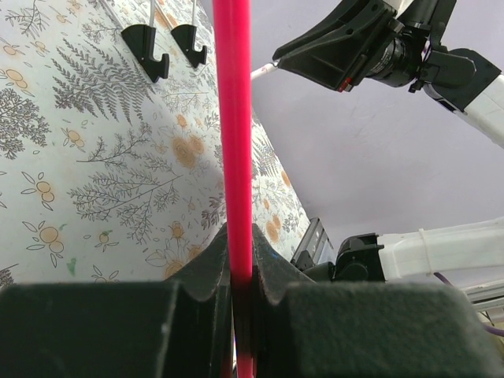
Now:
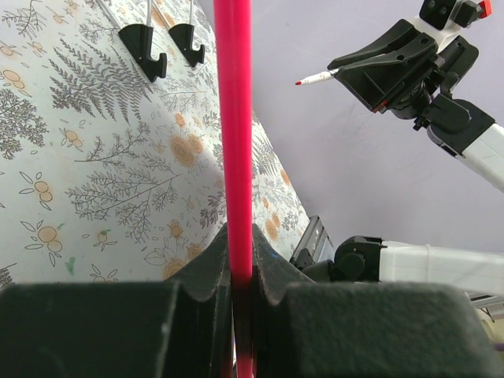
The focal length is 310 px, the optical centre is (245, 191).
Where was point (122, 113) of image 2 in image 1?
[124, 114]
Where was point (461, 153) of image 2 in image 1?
moved
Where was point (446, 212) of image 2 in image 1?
[447, 215]
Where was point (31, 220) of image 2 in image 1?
[32, 221]
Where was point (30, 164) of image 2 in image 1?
[32, 164]
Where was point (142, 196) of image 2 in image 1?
[143, 197]
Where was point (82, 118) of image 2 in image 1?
[84, 118]
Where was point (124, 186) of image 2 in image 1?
[126, 186]
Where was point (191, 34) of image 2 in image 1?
[194, 35]
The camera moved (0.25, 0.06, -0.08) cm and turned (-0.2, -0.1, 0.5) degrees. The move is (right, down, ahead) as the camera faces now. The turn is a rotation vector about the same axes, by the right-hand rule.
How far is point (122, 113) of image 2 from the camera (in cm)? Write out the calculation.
In image 1: (124, 114)
Lens distortion: small
Without the rotation = (124, 114) rotated by (0.2, 0.1, -0.5) degrees = (124, 114)
Disparity in x = 124 - 122 = 2 px, too small to triangulate
Depth ≈ 33.5 cm
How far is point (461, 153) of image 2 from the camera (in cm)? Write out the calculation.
In image 1: it moved, so can't triangulate
Depth ≈ 41.4 cm
